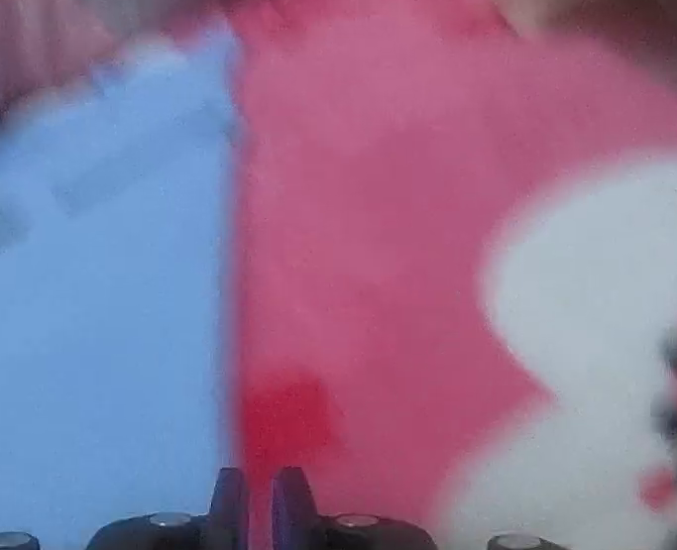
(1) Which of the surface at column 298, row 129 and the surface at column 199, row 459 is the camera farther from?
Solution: The surface at column 298, row 129.
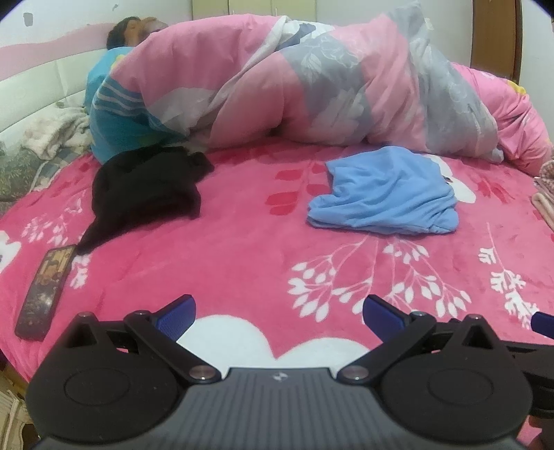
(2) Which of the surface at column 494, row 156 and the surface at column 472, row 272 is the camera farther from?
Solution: The surface at column 494, row 156.
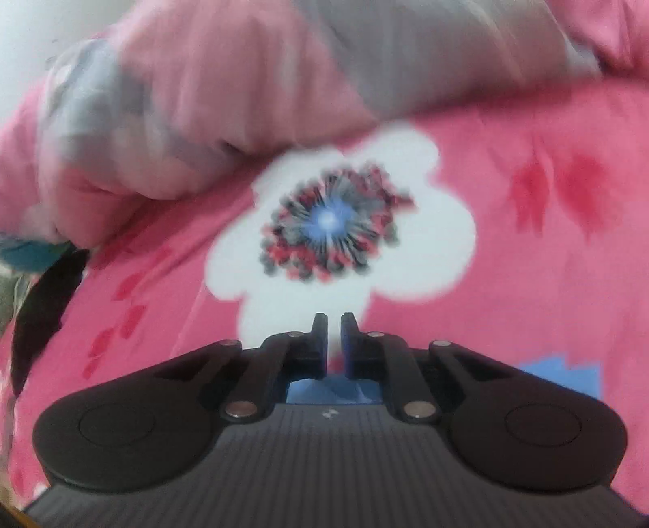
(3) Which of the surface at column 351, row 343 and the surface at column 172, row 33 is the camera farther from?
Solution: The surface at column 172, row 33.
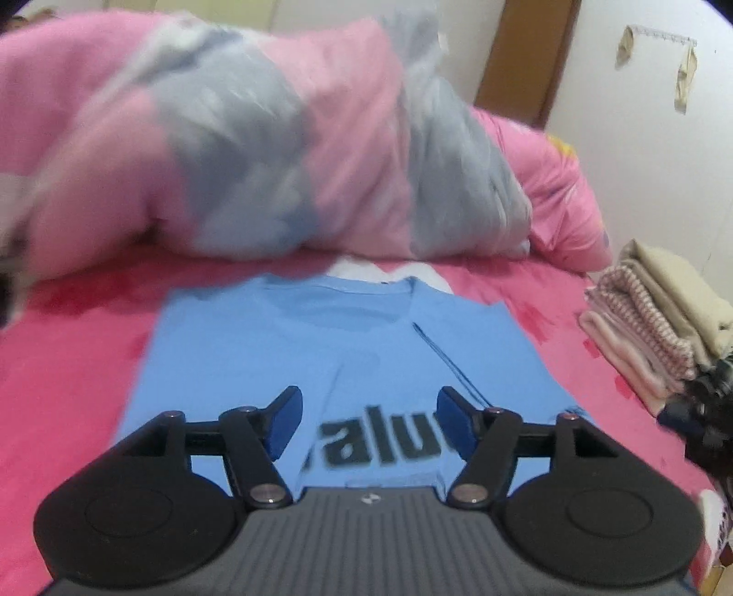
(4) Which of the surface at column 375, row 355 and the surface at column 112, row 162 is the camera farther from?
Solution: The surface at column 375, row 355.
